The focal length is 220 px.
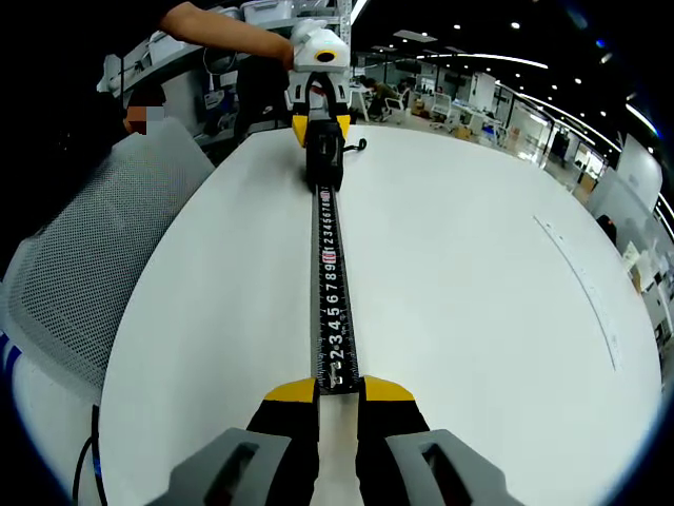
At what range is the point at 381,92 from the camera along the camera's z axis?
2.66m

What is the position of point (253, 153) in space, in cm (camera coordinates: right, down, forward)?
(-17.4, -23.2, 37.8)

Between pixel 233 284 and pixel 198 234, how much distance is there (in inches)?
3.81

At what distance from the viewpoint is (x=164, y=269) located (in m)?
0.18

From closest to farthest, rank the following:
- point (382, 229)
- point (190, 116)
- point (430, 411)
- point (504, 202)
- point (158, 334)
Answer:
point (430, 411) < point (158, 334) < point (382, 229) < point (504, 202) < point (190, 116)

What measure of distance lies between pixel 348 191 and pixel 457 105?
427.0 cm

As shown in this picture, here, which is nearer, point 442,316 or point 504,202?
point 442,316

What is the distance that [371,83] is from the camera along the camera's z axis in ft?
8.34

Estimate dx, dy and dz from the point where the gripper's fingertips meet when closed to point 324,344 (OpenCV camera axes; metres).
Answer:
(-0.013, -0.017, 0.002)

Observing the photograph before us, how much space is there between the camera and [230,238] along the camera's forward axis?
0.21m

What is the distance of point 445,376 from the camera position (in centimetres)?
12.8

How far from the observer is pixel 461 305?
16.6 cm

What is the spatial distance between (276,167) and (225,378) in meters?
0.32

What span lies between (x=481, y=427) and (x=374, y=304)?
12.6cm

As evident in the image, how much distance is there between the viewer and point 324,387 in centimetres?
11.0

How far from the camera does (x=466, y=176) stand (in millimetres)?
344

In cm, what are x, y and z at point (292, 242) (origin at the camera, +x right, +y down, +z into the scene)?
(-4.5, -2.5, 20.5)

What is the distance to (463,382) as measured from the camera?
0.407ft

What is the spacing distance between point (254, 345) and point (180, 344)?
0.208 ft

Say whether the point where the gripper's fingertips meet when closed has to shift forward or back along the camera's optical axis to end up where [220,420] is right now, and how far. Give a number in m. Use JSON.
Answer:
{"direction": "back", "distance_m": 0.024}

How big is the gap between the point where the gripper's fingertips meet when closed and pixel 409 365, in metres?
0.04

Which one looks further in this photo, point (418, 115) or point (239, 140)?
point (418, 115)

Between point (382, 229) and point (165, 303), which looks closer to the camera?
point (165, 303)

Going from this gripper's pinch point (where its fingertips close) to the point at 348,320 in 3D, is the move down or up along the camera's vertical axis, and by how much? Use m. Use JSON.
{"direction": "up", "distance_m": 0.029}

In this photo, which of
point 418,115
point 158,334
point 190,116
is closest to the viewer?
point 158,334

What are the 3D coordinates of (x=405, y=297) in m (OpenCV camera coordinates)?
(0.052, 0.022, 0.169)

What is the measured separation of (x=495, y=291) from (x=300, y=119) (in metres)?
0.32
